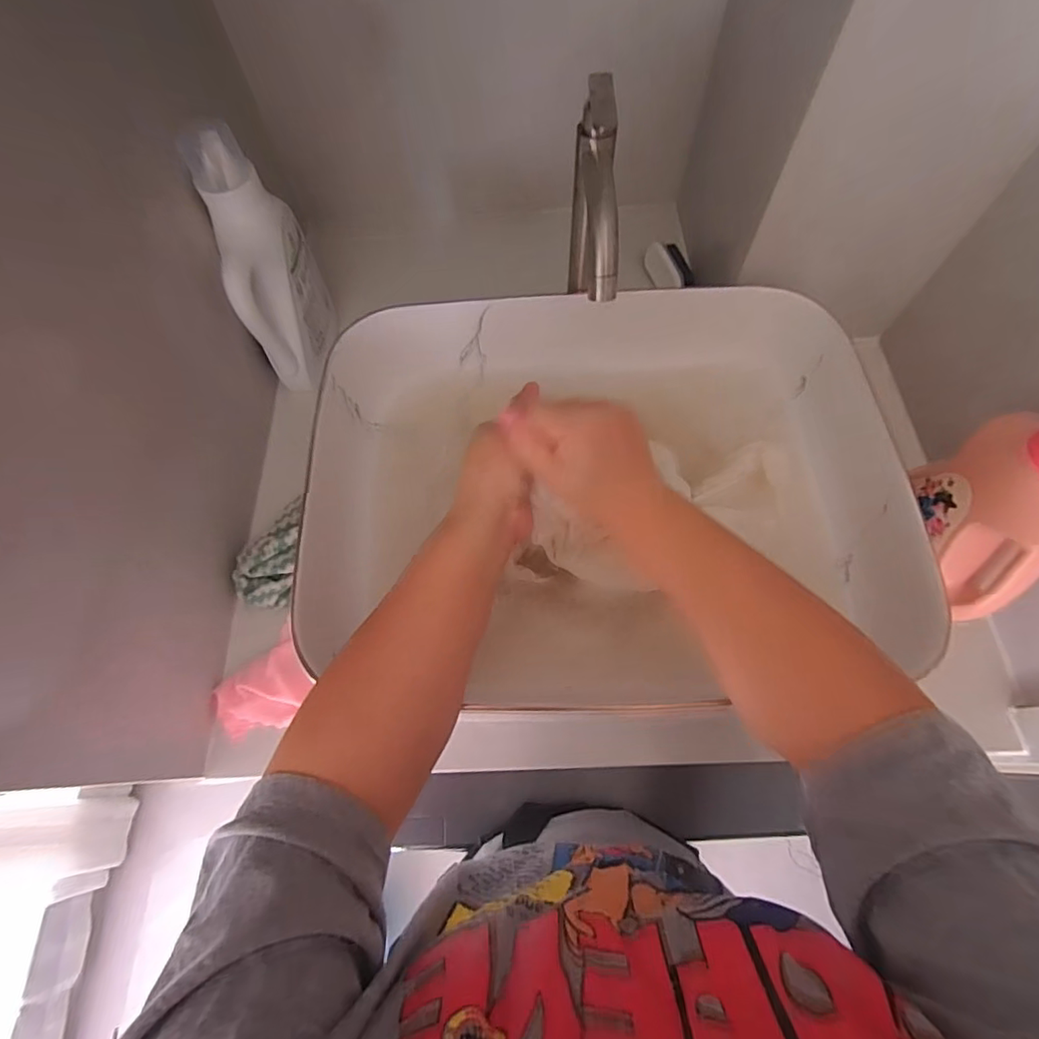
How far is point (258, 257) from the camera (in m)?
0.52
